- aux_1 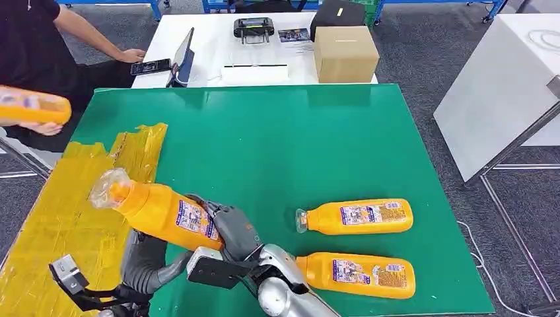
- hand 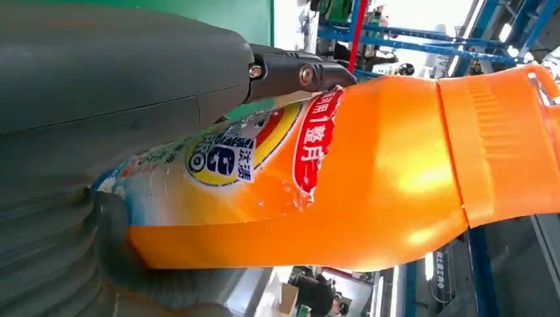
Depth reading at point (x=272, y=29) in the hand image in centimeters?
76.8
